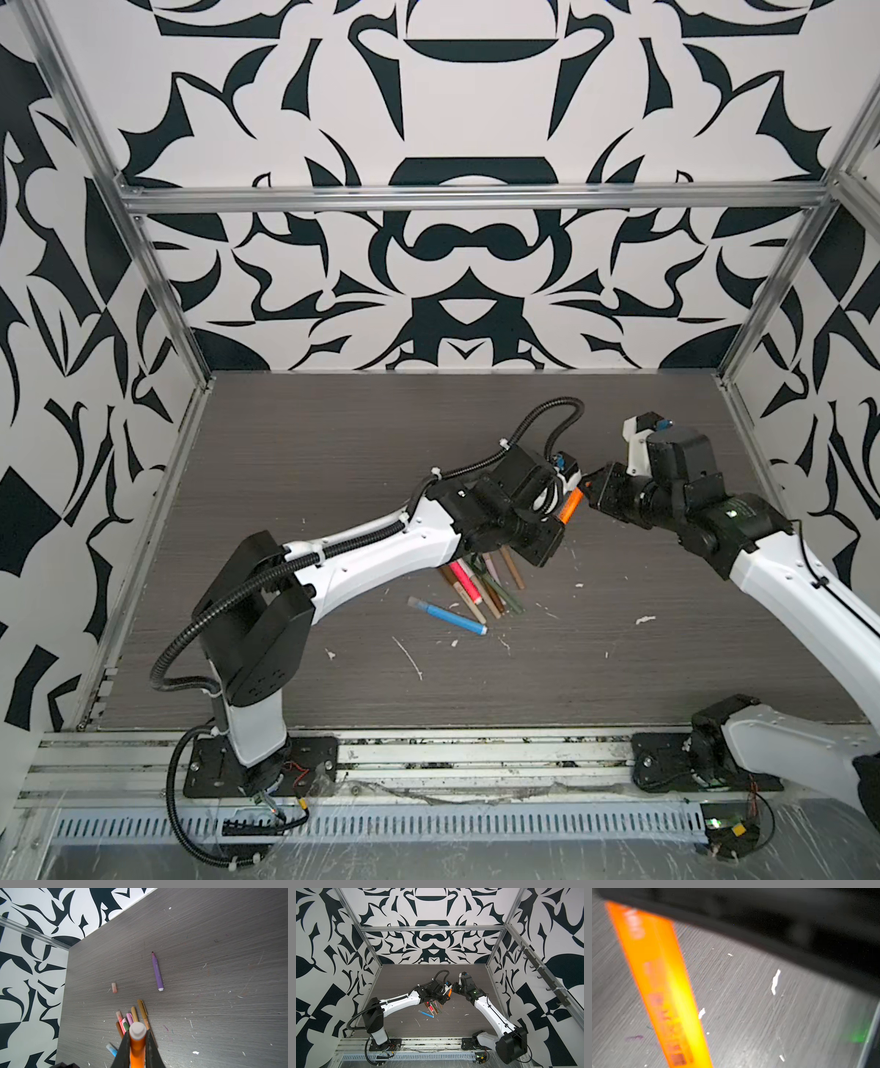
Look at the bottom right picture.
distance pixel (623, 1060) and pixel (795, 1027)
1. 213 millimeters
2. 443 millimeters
1
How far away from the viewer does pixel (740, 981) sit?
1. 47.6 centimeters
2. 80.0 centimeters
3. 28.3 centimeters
3
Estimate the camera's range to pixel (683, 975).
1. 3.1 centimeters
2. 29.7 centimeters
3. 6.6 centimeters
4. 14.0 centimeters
3
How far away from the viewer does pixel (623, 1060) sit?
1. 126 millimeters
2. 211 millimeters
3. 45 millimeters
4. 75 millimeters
2
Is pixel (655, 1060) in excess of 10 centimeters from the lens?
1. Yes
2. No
1
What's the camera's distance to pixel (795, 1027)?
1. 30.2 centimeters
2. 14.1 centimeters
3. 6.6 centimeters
1
